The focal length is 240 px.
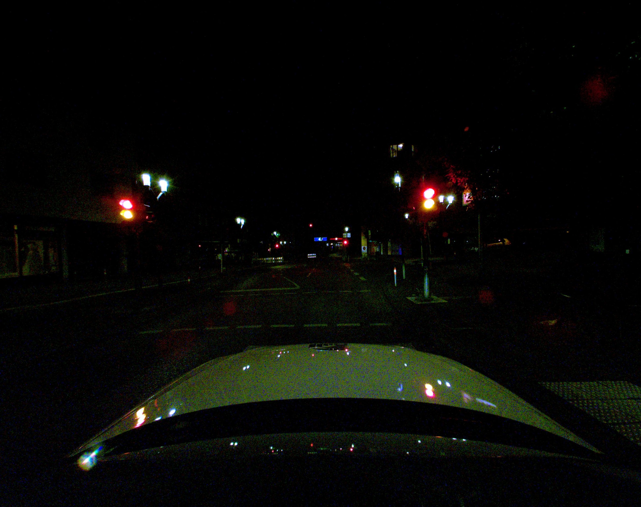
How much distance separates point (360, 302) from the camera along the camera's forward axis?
23.2ft

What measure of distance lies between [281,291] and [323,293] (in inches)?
79.9

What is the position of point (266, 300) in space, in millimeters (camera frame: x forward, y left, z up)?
(7869, 1922, -1568)

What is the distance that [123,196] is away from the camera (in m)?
16.0

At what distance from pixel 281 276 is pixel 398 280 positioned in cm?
846

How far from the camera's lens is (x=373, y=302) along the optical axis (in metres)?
7.13

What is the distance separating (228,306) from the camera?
289 inches

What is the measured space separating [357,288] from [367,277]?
158 inches

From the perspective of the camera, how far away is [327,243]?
61.7 metres

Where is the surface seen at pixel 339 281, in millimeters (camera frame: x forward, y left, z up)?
(12159, -748, -1484)

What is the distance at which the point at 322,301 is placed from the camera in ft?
24.0

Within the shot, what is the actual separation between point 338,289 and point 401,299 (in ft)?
10.2

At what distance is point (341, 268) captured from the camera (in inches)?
833

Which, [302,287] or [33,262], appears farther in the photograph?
[33,262]

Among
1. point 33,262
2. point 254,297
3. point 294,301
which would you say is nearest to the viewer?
point 294,301

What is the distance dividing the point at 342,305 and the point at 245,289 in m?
5.67

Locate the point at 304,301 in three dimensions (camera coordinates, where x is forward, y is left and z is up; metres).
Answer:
(7.57, 0.64, -1.55)

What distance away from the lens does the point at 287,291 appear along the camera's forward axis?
9.63m

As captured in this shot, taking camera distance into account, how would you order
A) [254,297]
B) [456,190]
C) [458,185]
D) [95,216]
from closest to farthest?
[458,185] → [456,190] → [254,297] → [95,216]

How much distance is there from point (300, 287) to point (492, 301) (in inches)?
278

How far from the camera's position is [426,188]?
22.9 feet

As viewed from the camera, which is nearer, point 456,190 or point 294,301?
point 456,190
